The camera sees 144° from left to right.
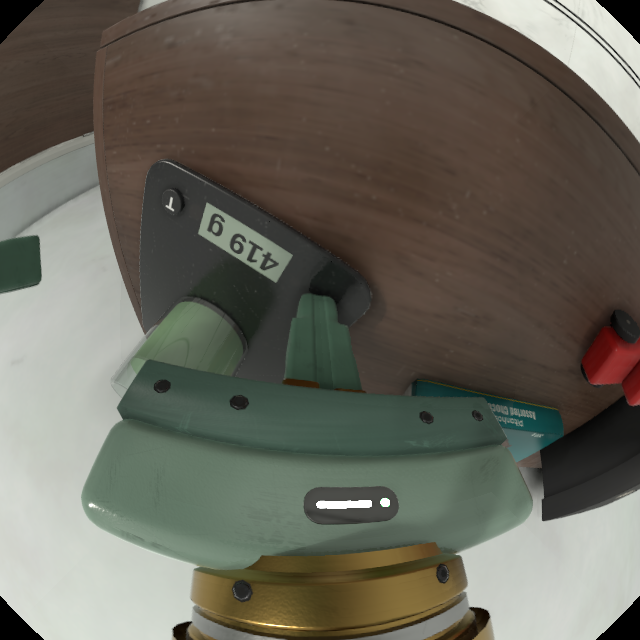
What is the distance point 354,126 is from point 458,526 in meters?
0.151

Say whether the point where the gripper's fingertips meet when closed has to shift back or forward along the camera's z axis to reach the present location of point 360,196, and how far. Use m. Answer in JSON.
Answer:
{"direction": "back", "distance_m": 0.030}

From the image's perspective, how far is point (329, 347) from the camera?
105 mm

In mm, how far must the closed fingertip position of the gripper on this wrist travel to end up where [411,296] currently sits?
62

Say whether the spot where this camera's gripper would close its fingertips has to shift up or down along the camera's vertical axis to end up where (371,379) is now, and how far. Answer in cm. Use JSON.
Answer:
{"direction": "down", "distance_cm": 6.0}

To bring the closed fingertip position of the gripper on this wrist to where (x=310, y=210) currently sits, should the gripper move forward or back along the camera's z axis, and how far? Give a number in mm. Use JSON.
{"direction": "back", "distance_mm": 18}

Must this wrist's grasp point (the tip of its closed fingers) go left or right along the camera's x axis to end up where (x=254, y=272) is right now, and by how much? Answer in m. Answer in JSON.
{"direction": "left", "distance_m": 0.038}

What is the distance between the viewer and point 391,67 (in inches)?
2.81

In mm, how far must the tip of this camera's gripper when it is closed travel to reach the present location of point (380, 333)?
59

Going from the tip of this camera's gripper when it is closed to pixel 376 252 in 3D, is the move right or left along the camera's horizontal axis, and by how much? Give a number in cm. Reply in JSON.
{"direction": "right", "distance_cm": 3.6}

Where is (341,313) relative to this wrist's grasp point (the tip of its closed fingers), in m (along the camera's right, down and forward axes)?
(0.016, 0.002, 0.004)

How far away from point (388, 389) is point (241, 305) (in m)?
0.152

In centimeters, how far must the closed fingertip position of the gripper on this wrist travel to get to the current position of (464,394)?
15.6

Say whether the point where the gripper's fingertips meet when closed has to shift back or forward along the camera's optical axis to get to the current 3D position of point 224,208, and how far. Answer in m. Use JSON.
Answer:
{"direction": "back", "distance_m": 0.027}

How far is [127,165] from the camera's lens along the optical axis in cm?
13.2

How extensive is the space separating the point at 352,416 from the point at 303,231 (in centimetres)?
11.6

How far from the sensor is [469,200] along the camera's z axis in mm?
105

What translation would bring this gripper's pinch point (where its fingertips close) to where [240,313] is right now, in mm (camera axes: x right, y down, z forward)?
(-56, 1, 29)

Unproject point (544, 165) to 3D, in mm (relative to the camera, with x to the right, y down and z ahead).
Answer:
(114, -79, 76)

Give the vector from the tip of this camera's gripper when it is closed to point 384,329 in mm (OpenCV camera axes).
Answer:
(50, 13, 28)
